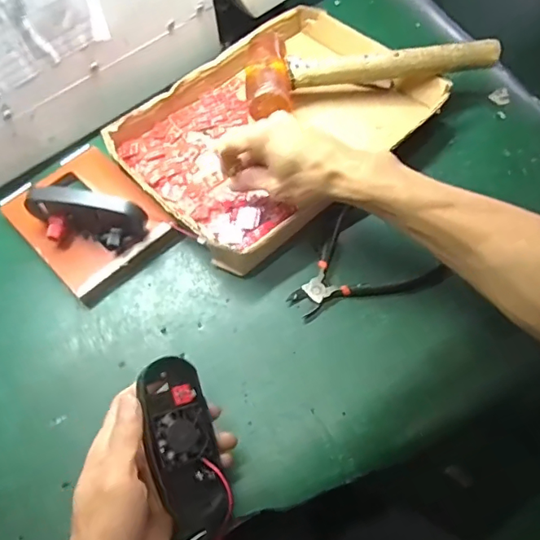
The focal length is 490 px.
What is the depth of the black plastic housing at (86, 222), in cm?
47.0
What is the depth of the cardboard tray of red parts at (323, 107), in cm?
53.8
